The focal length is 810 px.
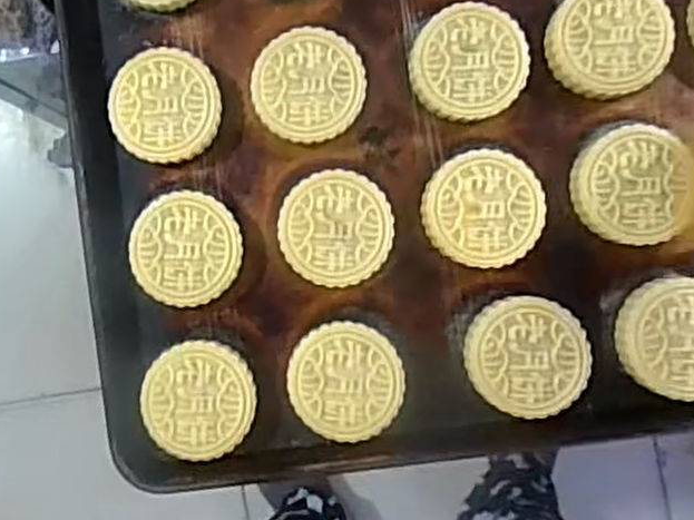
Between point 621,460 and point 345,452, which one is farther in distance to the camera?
point 621,460

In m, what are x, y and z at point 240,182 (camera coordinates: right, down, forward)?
(-0.071, -0.051, 0.528)

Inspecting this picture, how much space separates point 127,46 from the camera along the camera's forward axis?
1.693 feet

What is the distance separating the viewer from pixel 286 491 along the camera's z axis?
1138 mm

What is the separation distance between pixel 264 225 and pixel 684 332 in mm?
261

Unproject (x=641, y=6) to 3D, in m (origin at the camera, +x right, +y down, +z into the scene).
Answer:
(0.178, -0.156, 0.511)

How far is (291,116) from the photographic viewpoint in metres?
0.504

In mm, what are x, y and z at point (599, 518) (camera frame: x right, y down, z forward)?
(364, 375, 1267)

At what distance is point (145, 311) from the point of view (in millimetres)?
517

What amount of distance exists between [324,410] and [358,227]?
11.4 cm

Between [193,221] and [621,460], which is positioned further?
[621,460]

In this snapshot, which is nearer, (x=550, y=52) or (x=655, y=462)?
(x=550, y=52)

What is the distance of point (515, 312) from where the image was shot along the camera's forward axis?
20.19 inches

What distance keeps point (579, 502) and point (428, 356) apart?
836 mm

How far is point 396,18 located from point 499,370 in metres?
0.233

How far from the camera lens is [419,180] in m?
0.531

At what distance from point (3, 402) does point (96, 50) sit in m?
0.855

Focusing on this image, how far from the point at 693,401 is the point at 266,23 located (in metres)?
0.351

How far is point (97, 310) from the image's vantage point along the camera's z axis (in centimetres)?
50.2

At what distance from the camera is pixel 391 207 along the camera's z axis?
51.7cm

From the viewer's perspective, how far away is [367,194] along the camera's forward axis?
1.663ft
